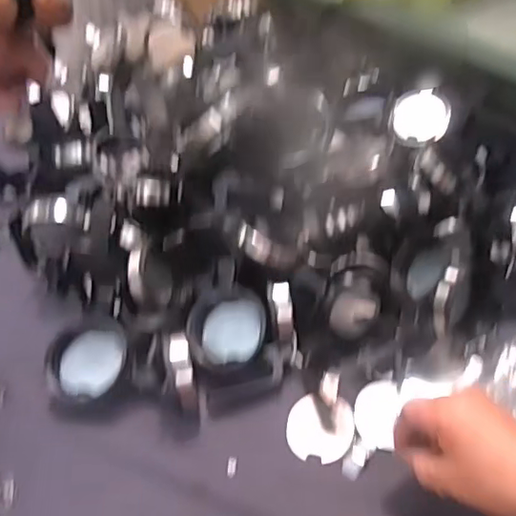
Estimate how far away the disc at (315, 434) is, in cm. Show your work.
Endpoints: (307, 394), (307, 460)
True size ≈ 5.6 cm
Apparent size = 460 - 394 = 66 px
Focal length ≈ 560 px
Distance from the camera = focal length × true size / apparent size = 560 × 5.6 / 66 = 47.5 cm
